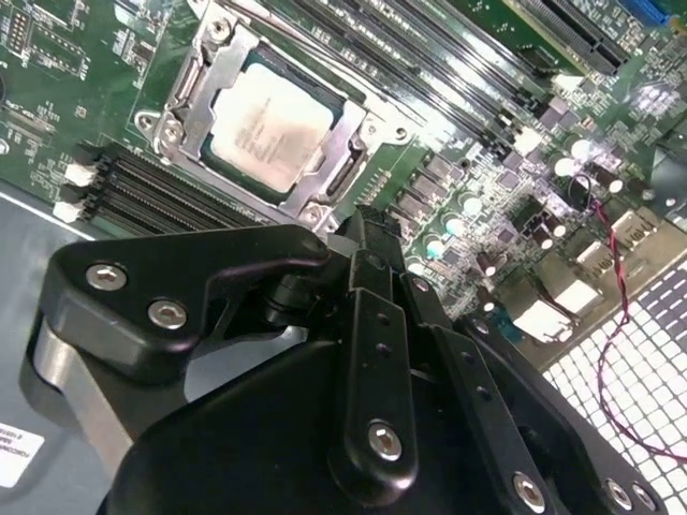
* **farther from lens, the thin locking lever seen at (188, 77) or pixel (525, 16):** the thin locking lever seen at (188, 77)
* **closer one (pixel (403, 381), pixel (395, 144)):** pixel (403, 381)
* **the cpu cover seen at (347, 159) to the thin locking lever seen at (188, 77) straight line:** 0.07 metres
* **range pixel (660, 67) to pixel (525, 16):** 0.08 metres
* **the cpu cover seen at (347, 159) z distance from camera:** 0.18 metres
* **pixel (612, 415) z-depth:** 0.16 metres
